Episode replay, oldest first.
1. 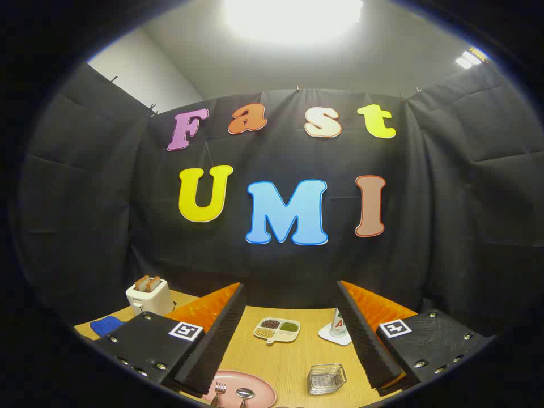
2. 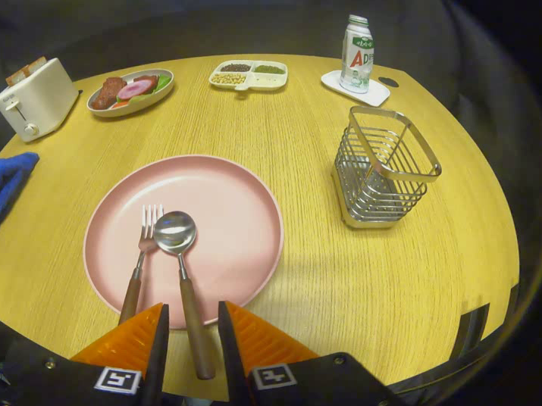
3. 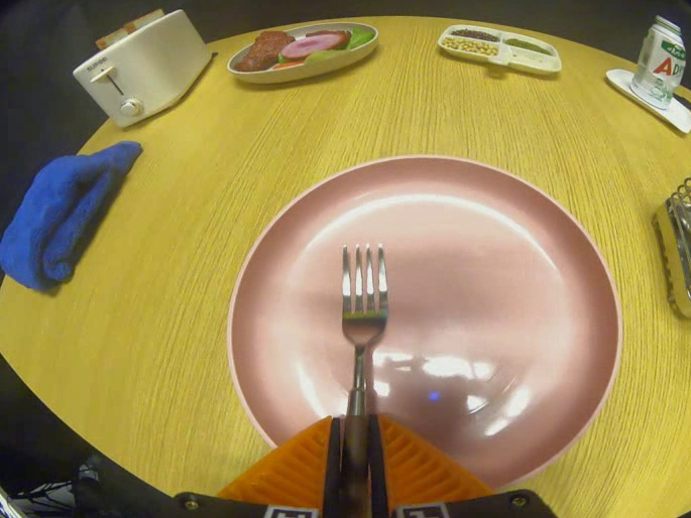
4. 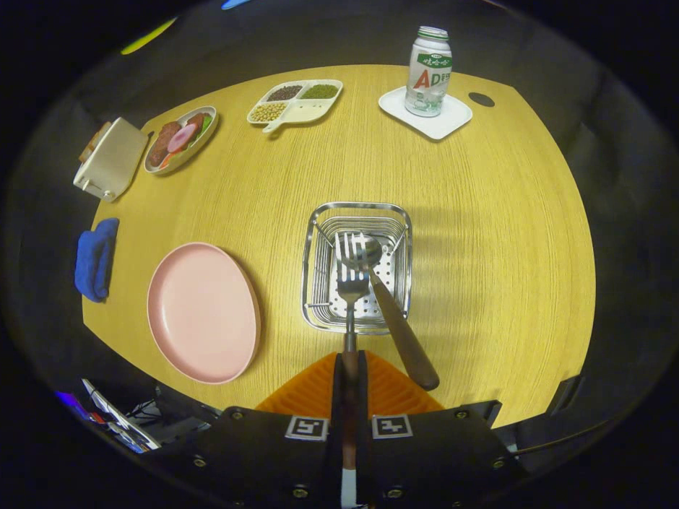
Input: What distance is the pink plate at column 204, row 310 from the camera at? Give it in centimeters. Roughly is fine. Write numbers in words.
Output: twenty-eight centimetres
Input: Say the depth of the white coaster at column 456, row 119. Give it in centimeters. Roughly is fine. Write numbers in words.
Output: twenty-eight centimetres
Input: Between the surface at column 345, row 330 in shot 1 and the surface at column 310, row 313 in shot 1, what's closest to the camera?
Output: the surface at column 345, row 330 in shot 1
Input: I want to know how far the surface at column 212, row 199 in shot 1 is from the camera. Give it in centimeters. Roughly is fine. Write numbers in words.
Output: eighty-three centimetres
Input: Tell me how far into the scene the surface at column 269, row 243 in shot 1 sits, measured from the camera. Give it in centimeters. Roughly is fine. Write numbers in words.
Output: seventy-seven centimetres
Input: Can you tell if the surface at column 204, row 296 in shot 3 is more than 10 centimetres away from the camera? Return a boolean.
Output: true
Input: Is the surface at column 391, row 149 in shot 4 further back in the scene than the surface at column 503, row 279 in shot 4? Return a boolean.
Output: true
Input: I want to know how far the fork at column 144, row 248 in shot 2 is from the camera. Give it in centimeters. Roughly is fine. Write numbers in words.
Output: twenty-one centimetres
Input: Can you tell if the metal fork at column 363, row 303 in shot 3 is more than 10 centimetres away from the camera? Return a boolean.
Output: true
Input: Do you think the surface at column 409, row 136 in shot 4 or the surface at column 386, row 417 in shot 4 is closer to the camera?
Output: the surface at column 386, row 417 in shot 4
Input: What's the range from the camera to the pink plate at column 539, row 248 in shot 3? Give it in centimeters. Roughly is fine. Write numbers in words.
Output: sixteen centimetres
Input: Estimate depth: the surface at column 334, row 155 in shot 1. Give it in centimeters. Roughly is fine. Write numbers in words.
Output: seventy-seven centimetres
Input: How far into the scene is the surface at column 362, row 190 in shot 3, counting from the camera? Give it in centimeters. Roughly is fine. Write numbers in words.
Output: twenty centimetres
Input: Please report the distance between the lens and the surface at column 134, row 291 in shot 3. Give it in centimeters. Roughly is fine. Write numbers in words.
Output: twenty-two centimetres
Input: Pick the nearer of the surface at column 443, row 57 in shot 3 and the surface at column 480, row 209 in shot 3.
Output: the surface at column 480, row 209 in shot 3
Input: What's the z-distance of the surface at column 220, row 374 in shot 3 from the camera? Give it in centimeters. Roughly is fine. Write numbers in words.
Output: seventeen centimetres
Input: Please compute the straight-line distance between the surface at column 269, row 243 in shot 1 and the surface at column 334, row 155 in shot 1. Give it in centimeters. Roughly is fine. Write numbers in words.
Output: fifty-three centimetres
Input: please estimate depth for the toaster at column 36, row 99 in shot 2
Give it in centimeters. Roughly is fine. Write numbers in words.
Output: twenty-eight centimetres
